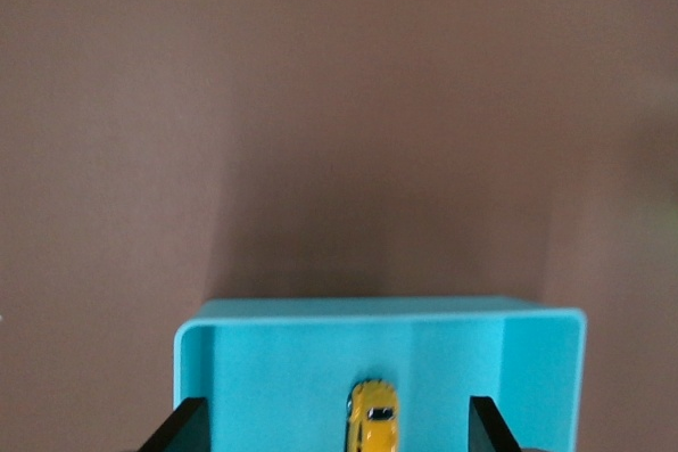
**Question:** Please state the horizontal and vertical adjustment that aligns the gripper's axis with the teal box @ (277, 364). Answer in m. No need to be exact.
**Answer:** The sideways and vertical offset from the gripper's axis to the teal box @ (277, 364) is 0.07 meters to the left and 0.07 meters down.

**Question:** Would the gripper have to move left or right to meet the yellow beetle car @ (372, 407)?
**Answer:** For the yellow beetle car @ (372, 407), it's right.

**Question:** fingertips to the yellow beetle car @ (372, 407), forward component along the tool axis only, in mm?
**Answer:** Approx. 213 millimeters.

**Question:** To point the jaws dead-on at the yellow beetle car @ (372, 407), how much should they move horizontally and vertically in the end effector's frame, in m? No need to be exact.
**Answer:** It's 0.01 meters to the right and 0.10 meters down.

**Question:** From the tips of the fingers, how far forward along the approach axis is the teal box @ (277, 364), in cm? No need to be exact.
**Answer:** Roughly 22 centimeters.

